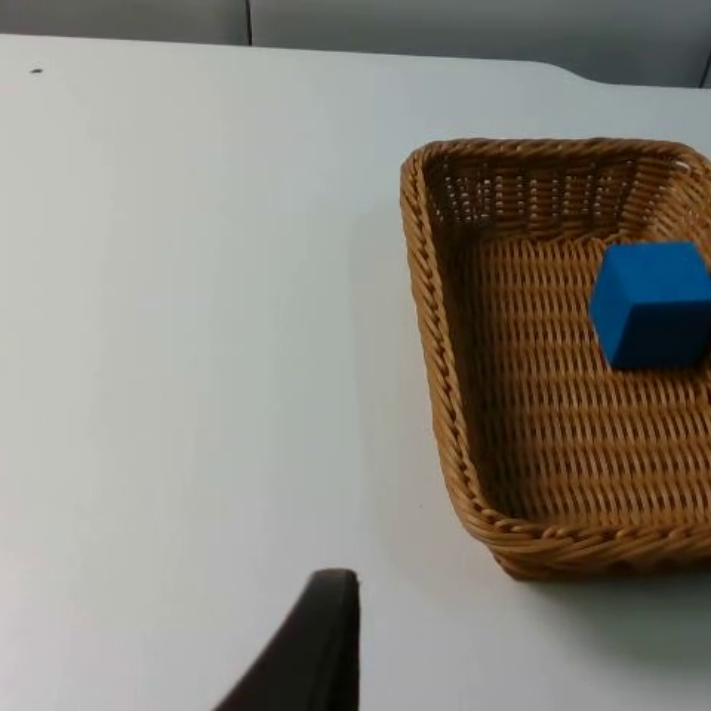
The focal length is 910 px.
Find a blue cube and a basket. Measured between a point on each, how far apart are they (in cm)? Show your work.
Blue cube: at (656, 299), depth ≈ 48.8 cm
Basket: at (584, 467), depth ≈ 47.8 cm
Gap in the image plane ≈ 9.8 cm
Depth gap = 48.8 - 47.8 = 1.0 cm
Total distance = sqrt(gap in the image plane^2 + depth gap^2) = sqrt(9.8^2 + 1.0^2) = 9.9 cm
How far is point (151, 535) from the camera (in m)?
0.443
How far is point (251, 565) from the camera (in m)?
0.437
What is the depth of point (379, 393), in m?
0.513
